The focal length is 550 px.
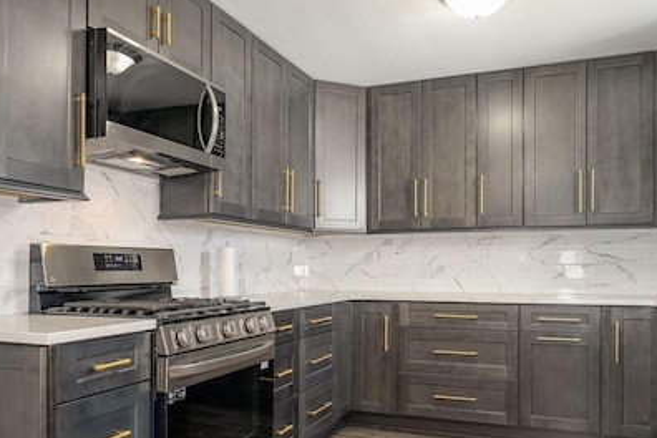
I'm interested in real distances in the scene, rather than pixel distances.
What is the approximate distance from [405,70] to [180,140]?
6.18 feet

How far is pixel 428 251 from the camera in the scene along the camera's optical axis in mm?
4197

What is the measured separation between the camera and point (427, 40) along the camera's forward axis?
10.8 feet

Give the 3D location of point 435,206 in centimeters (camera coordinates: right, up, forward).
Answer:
(76, 8, 387)

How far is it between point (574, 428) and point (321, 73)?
283 centimetres

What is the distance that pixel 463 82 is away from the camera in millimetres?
3868

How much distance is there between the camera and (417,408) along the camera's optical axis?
3550 millimetres

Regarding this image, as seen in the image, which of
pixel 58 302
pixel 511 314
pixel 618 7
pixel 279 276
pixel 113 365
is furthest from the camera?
pixel 279 276

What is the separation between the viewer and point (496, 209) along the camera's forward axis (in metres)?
3.72

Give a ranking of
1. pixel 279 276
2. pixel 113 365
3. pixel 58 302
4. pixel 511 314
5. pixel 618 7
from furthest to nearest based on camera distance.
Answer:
pixel 279 276 → pixel 511 314 → pixel 618 7 → pixel 58 302 → pixel 113 365

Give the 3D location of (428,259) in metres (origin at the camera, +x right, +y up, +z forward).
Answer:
(0.77, -0.32, 4.19)

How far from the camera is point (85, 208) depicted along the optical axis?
8.19 ft

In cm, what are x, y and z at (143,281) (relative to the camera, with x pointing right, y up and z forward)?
(-89, -30, 268)

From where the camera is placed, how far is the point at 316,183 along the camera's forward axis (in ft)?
12.7

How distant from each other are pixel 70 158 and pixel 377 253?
2.73m

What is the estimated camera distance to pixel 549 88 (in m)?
3.64

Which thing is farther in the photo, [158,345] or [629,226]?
[629,226]

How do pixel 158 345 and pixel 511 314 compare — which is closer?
pixel 158 345

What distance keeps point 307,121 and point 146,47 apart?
1.60 m

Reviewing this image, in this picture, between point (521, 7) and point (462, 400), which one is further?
point (462, 400)

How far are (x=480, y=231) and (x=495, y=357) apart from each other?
2.98ft

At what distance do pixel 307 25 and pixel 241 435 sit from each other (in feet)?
7.09

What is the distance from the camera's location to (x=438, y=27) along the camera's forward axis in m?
3.11
